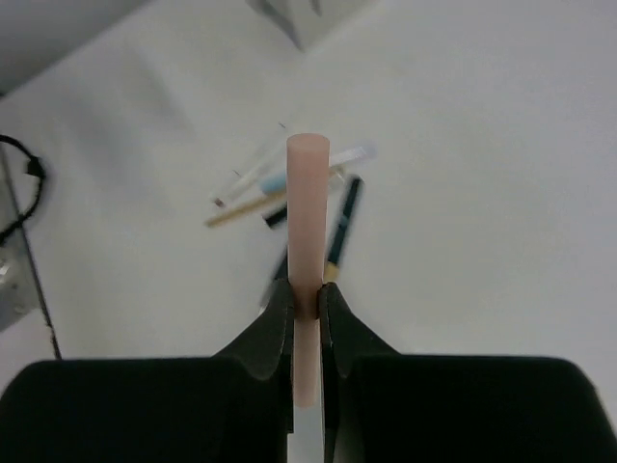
Q1. Give a pixel on the pink stick, and its distance along the optical axis in millimetres.
A1. (x=307, y=242), 120 mm

Q2. In the actual world, the point at (x=385, y=296) is how far from the point at (x=84, y=246) (millimetres)? Tell me briefly.
A2. Going straight from the point at (x=385, y=296) to the point at (x=84, y=246) covers 336 mm.

